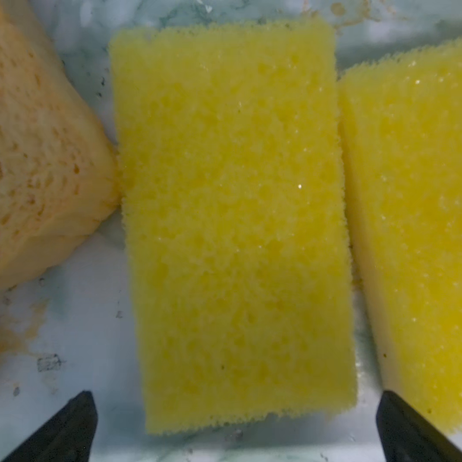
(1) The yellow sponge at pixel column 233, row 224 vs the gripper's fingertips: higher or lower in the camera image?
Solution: higher
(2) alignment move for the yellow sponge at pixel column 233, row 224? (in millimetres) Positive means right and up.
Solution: 0, 52
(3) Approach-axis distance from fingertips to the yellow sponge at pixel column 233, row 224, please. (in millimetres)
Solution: 20
